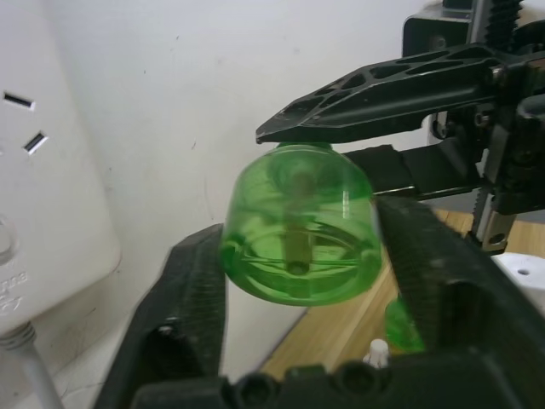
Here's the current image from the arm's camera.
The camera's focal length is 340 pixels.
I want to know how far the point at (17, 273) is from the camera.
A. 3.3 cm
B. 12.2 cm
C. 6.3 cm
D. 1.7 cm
B. 12.2 cm

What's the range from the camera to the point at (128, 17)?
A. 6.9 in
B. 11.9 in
A. 6.9 in

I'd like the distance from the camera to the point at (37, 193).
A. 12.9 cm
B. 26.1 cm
A. 12.9 cm

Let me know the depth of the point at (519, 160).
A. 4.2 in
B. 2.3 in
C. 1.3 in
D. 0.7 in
A. 4.2 in

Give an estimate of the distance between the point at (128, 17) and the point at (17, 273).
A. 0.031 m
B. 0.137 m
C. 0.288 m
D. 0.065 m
B. 0.137 m

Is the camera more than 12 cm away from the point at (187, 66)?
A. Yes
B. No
A. Yes

